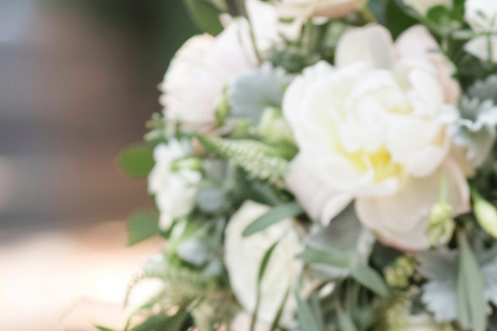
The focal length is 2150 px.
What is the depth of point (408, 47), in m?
1.094
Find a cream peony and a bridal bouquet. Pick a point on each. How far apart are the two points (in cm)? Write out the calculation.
Cream peony: at (378, 135), depth ≈ 105.7 cm
Bridal bouquet: at (391, 270), depth ≈ 109.8 cm
Gap across the image ≈ 6.2 cm
Depth gap = 109.8 - 105.7 = 4.1 cm
Straight-line distance = sqrt(gap across the image^2 + depth gap^2) = sqrt(6.2^2 + 4.1^2) = 7.4 cm
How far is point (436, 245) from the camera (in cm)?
110.3
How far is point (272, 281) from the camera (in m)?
1.097
